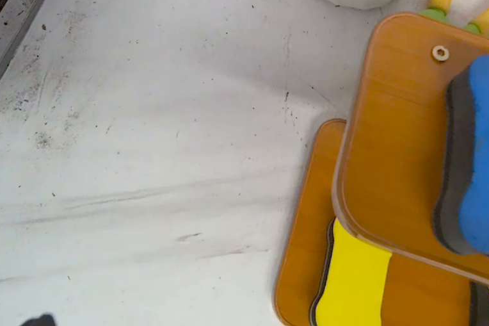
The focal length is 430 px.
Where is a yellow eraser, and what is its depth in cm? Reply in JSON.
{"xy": [356, 261], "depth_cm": 26.5}
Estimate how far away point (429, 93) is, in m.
0.18
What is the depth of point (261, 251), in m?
0.29
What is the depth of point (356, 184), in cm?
16.4
